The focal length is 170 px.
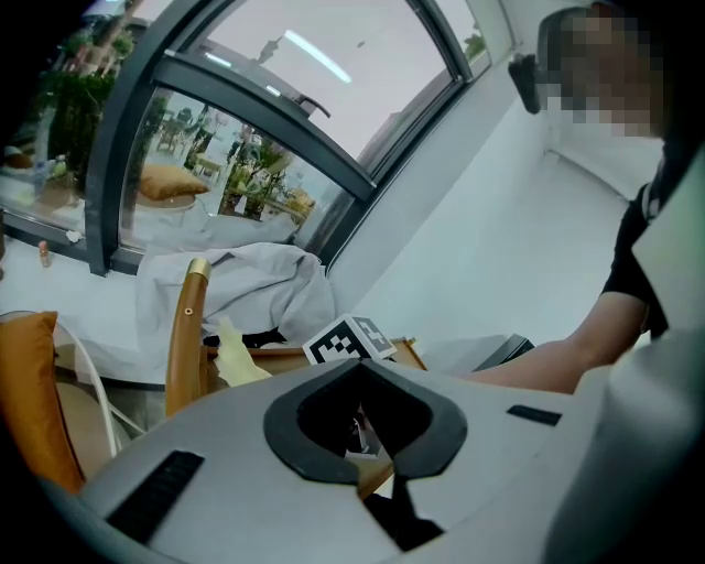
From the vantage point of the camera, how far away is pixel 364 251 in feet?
2.18

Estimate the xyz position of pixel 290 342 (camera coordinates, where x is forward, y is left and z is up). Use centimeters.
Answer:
(51.4, 21.6, -20.9)

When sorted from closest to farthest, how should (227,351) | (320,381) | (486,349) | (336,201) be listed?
(320,381) < (227,351) < (336,201) < (486,349)

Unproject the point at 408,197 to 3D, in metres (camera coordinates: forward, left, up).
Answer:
(0.571, -0.198, 0.306)

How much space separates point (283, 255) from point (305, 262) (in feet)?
0.29

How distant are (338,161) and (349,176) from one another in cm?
7.5

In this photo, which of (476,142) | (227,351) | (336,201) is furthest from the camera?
(336,201)

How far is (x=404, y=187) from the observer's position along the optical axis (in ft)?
1.92

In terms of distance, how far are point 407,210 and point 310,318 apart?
1.661ft

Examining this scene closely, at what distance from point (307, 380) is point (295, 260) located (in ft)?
1.78

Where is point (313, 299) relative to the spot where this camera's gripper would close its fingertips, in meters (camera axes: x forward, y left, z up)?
(0.419, 0.144, -0.011)

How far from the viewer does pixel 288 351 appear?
0.29 meters

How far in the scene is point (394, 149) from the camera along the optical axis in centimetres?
57.0

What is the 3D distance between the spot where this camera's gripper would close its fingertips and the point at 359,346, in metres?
0.06

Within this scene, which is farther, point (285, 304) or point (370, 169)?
point (370, 169)

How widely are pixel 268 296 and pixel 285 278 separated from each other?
0.11m

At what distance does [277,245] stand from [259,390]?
0.61 meters

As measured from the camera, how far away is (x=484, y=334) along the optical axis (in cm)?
107.1

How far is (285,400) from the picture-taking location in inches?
2.26

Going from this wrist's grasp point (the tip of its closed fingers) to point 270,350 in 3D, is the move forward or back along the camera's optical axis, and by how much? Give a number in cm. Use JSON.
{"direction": "forward", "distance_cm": 15.6}

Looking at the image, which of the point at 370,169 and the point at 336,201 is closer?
the point at 370,169

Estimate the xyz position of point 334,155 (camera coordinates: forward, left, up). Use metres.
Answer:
(0.485, 0.071, 0.419)

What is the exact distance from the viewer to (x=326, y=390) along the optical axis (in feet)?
0.23

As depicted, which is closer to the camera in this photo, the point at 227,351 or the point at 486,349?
the point at 227,351

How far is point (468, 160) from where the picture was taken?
0.43 meters

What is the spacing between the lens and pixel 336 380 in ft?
0.26

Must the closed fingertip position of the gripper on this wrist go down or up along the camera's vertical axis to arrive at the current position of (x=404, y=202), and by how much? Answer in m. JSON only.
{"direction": "up", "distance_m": 0.344}
